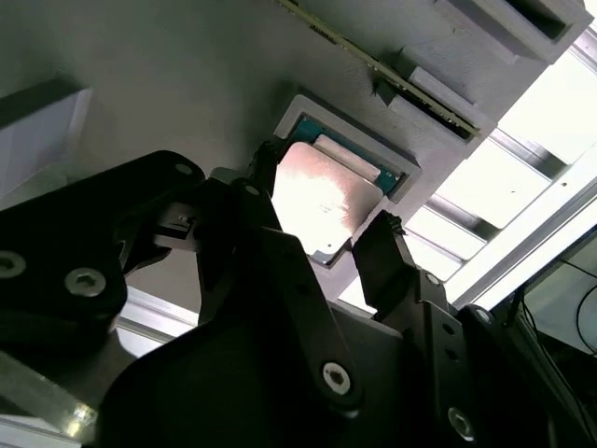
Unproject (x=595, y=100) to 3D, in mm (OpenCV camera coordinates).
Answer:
(119, -49, 146)

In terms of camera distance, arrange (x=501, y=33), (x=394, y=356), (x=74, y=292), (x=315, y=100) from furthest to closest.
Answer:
(x=315, y=100)
(x=501, y=33)
(x=394, y=356)
(x=74, y=292)

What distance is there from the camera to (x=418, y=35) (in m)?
0.128

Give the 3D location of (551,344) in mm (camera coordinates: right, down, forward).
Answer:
(973, 468, 1396)

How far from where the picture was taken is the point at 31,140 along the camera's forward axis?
4.77 inches

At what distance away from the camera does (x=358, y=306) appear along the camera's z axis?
20.7 cm

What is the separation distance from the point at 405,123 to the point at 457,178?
41 millimetres

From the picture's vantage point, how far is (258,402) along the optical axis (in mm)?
62

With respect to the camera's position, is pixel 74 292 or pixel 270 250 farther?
pixel 270 250

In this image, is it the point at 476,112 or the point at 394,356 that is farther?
the point at 476,112

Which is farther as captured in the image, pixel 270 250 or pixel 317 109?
pixel 317 109

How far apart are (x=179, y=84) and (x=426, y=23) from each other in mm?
91

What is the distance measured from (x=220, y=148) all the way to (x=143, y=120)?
0.032 meters

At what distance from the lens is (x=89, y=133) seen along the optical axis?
0.150 m

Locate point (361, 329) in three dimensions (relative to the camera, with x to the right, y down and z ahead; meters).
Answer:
(0.015, 0.025, 0.086)

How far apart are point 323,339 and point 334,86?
100 millimetres

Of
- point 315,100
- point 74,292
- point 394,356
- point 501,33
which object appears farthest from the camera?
point 315,100

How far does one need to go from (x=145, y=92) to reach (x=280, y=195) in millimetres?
65

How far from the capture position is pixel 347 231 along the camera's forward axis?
153 mm

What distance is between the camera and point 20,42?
0.133 m

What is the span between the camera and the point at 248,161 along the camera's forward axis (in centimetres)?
15.6

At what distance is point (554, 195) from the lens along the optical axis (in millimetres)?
170

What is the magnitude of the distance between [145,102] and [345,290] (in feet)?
0.435
